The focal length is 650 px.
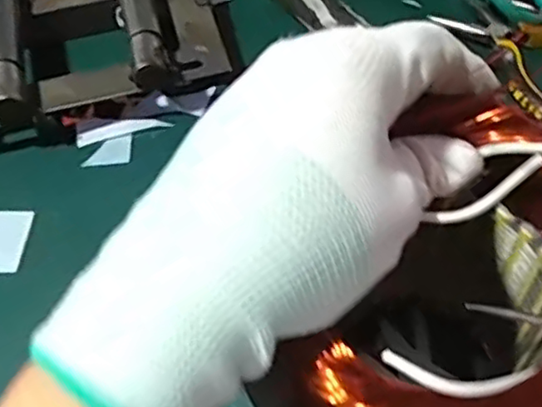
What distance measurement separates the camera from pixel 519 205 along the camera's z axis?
242 millimetres

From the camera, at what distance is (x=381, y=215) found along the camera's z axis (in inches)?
7.05

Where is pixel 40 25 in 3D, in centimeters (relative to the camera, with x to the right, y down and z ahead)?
(-17.5, -13.6, 52.0)

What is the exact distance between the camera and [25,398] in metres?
0.16

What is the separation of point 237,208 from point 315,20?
363 mm

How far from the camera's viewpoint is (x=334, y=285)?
173 mm

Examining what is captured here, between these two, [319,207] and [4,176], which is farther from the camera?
[4,176]

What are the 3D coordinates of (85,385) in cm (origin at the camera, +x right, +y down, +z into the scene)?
(-4.2, 4.2, 15.4)

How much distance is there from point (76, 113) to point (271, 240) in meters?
0.36

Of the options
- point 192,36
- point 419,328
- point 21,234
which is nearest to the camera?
point 419,328

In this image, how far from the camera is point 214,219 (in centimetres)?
16.8

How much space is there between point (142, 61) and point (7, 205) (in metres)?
0.13

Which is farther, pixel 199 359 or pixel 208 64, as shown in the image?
pixel 208 64

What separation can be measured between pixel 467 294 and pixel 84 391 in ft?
0.70

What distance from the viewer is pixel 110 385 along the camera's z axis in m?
0.15

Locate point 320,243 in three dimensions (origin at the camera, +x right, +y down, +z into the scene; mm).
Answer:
(13, 10, 169)

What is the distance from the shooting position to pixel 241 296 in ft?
0.53

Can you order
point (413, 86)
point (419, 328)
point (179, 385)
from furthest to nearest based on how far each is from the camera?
1. point (419, 328)
2. point (413, 86)
3. point (179, 385)

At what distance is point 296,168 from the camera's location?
170 mm

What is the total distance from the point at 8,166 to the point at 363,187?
0.35 m

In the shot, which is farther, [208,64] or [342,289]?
[208,64]

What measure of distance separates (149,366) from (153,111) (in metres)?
0.35

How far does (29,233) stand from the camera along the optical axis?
0.43m
